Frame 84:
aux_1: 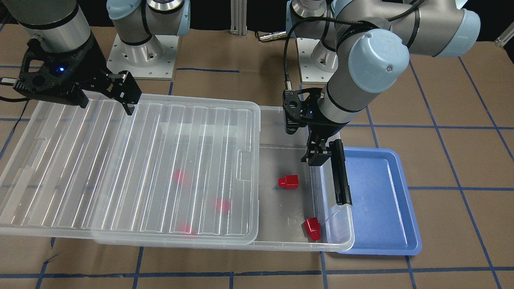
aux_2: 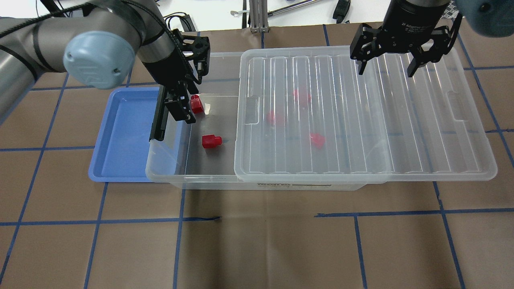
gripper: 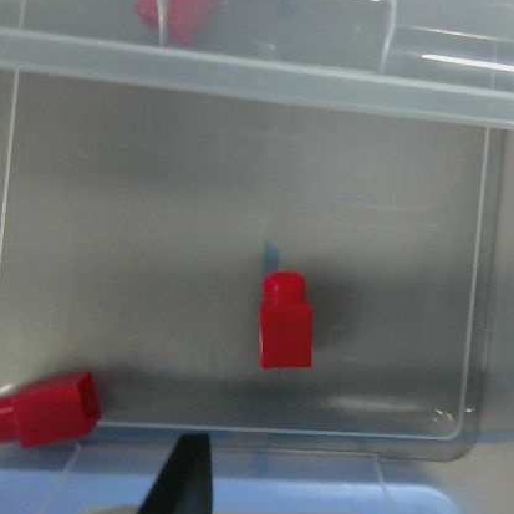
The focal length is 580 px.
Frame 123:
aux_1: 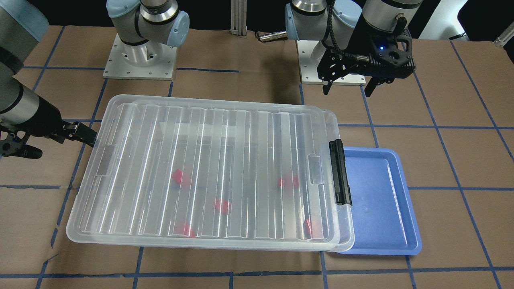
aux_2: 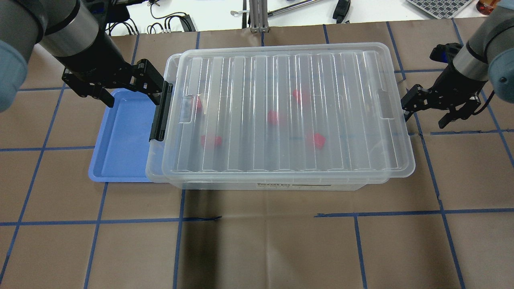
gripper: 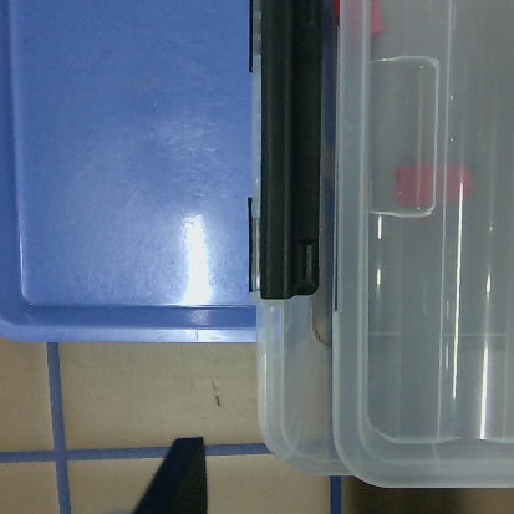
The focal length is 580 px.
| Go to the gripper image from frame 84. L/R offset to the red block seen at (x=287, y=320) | left: 4.5 centimeters |
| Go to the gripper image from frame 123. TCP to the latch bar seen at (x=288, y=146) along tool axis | 15.7 centimeters |
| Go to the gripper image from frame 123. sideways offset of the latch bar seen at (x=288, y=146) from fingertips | left: 4.0 centimeters |
